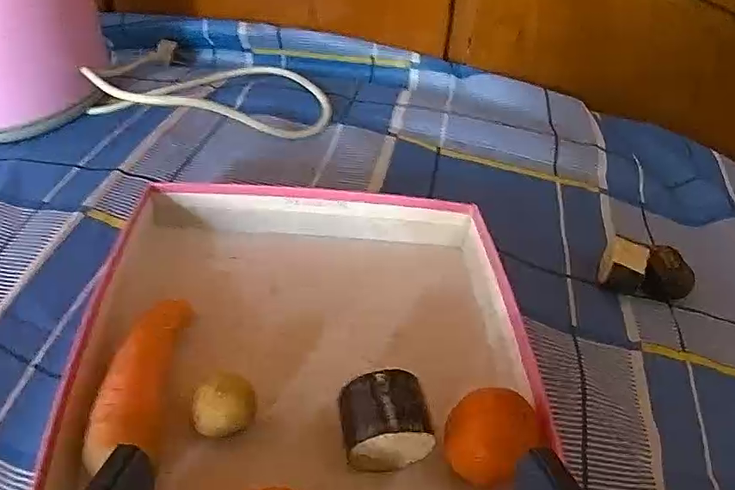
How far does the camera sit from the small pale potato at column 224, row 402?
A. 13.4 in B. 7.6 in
B
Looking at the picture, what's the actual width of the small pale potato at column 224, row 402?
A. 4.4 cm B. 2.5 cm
B
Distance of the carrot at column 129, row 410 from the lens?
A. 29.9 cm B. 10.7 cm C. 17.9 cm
C
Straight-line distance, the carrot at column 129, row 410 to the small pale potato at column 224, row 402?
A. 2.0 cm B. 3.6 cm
B
